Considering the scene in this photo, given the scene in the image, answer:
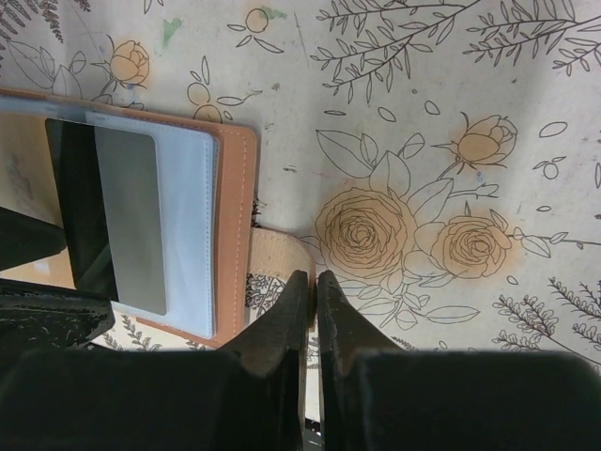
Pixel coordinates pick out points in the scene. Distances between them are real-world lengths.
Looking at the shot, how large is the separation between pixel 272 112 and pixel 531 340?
136 millimetres

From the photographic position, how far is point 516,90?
0.13 meters

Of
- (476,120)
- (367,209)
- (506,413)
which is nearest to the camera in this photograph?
(506,413)

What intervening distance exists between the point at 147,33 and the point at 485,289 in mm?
165

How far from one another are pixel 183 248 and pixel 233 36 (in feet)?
0.28

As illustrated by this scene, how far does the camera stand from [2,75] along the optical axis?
0.19 metres

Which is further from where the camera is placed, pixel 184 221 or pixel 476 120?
pixel 184 221

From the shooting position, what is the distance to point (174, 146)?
0.16 meters

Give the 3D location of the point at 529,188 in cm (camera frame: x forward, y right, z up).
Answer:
(13.8, 8.0, 1.3)

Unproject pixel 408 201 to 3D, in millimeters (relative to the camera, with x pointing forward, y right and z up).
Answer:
(152, 41, 9)

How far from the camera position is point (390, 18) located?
133 mm

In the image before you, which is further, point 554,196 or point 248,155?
point 248,155

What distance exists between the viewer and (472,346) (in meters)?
0.17

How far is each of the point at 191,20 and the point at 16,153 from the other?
0.329 ft

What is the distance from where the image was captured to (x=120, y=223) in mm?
180

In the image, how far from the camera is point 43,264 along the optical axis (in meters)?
0.20

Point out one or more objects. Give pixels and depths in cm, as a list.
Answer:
- strap (274,259): 17.8 cm
- desk (476,94): 13.3 cm

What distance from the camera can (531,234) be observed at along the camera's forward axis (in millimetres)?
143
